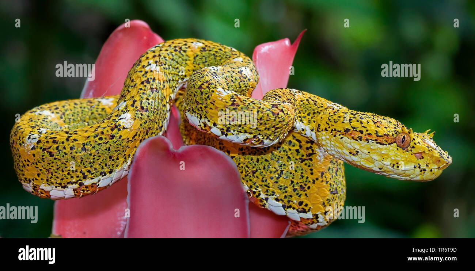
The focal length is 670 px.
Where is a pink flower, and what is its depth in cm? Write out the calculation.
Location: (166, 164)
Opposite edges: (141, 236), (261, 44)
Size in the image = √((261 − 141)² + (236 − 44)²) = 226 px
True size ≈ 6.0 cm
Depth = focal length × true size / size in the image = 670 × 6.0 / 226 = 17.8 cm
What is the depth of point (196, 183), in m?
0.17
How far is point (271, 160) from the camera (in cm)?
18.1
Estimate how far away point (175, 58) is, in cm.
18.7
